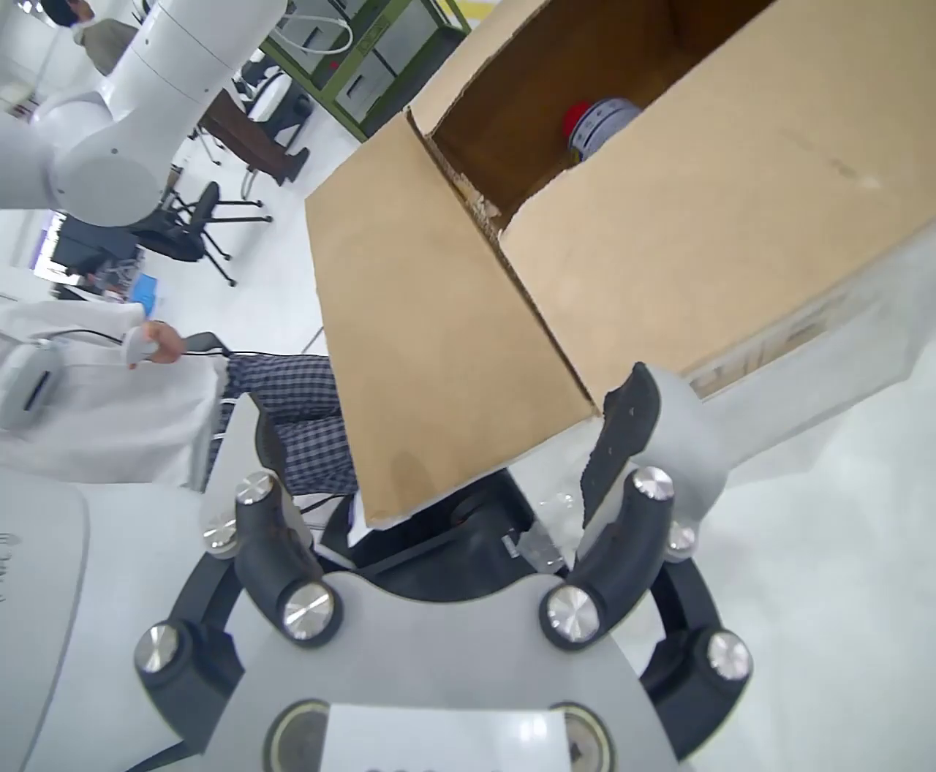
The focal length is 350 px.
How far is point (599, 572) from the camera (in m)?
0.061
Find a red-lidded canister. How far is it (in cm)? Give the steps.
Pixel: (599, 121)
Opposite edges: (567, 143), (619, 98)
Apparent size = sqrt((619 - 567)**2 + (143 - 98)**2) = 69 px
Physical size ~ 5.9 cm
Distance = focal length * physical size / apparent size = 350 * 5.9 / 69 = 29.9 cm
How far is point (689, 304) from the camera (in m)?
0.127
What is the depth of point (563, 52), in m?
0.285
